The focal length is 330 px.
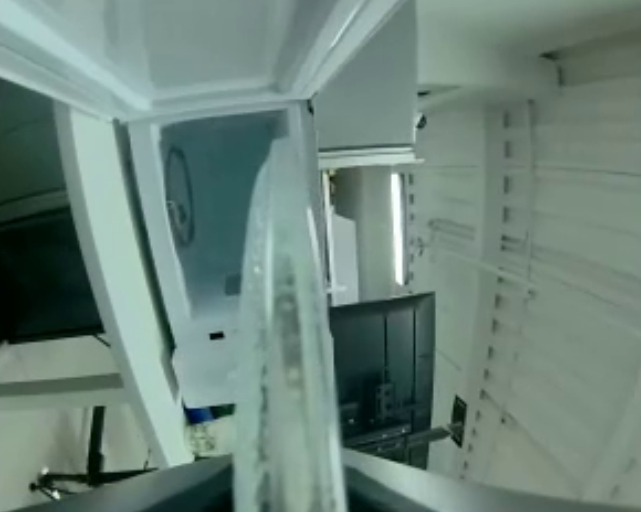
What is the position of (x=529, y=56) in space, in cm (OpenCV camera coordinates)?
(124.6, -119.8, 171.5)

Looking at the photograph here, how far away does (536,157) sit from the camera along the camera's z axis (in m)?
2.16

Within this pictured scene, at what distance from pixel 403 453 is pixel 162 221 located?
1.56 m

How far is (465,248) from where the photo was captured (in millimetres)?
3065

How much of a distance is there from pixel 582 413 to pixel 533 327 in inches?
28.81

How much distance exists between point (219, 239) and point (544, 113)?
237.2 centimetres

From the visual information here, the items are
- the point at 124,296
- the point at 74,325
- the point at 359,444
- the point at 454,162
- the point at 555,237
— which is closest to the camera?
the point at 124,296

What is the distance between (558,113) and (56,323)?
9.294 ft

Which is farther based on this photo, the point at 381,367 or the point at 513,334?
the point at 513,334

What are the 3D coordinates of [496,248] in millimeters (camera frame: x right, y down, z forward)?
(1480, -85, 2696)

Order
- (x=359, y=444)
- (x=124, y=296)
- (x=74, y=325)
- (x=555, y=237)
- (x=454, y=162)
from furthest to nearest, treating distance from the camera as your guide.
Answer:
(x=454, y=162), (x=555, y=237), (x=359, y=444), (x=74, y=325), (x=124, y=296)

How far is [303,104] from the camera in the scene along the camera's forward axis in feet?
1.36

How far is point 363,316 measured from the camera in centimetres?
140.6

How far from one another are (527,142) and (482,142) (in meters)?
0.44

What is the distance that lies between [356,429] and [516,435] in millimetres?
2132

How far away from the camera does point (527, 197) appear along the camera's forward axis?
90.68 inches

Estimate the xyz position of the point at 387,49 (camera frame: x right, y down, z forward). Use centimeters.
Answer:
(20.7, -61.3, 92.3)

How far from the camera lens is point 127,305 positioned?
0.35 meters

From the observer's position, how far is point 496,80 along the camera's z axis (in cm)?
168.9

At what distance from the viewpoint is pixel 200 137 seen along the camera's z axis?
58.7 cm

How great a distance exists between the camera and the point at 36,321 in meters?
0.84

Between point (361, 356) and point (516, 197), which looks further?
point (516, 197)

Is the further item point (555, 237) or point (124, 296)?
point (555, 237)
